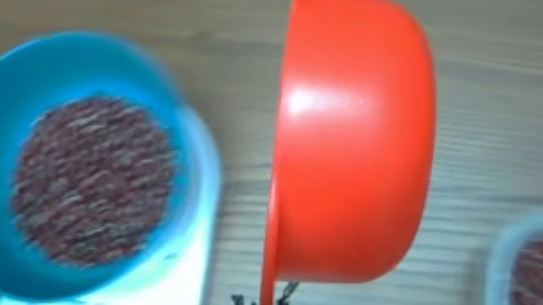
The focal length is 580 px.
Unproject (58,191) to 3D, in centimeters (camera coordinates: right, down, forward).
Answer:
(-14.8, 2.6, 40.5)

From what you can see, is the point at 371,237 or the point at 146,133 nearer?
the point at 371,237

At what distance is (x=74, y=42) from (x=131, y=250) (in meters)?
0.14

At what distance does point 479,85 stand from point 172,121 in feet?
0.74

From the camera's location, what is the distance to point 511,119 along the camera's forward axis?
0.42 meters

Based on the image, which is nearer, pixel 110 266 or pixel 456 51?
pixel 110 266

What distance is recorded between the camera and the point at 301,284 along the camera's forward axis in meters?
0.41

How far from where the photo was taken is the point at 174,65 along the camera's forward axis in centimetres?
47.1

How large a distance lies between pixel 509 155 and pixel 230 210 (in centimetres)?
20.6

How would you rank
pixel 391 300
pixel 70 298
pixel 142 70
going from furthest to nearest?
pixel 391 300
pixel 142 70
pixel 70 298

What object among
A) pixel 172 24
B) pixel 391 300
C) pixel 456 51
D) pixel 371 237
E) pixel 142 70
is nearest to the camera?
pixel 371 237

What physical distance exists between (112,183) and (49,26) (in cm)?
18.5

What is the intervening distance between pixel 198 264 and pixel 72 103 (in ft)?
0.48

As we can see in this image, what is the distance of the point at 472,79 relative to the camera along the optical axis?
1.420 ft

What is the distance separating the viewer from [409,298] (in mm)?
401

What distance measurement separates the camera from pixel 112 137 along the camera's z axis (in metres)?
0.41

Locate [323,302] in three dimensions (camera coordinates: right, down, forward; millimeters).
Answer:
(36, 104, 409)

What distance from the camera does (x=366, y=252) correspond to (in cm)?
10.2

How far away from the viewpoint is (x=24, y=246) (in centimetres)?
39.8

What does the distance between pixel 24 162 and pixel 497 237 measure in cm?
33.7

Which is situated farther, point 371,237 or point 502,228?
point 502,228

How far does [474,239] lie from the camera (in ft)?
1.32

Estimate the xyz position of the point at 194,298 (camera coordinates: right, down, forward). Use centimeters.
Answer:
(-5.2, 9.9, 40.1)
